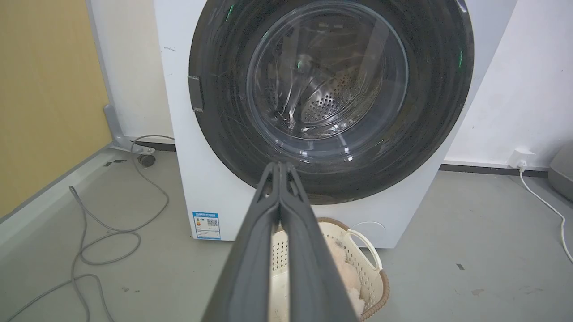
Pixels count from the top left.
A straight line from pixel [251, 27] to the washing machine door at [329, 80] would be 19 cm long.
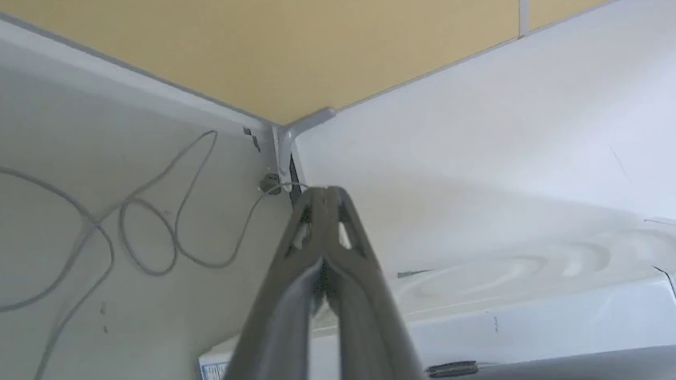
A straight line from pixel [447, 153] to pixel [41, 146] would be 93 cm long.
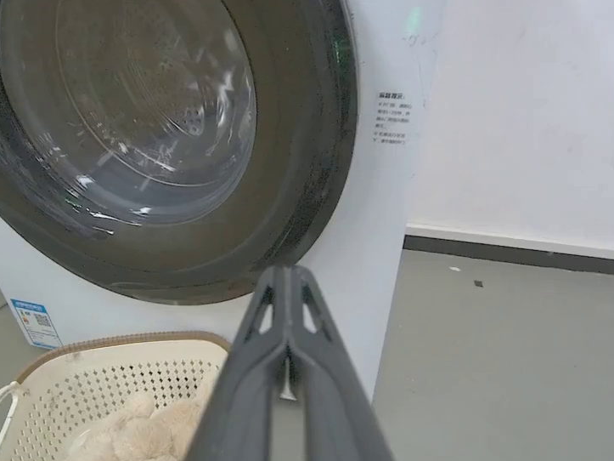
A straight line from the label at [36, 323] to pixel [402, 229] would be 64 cm long.
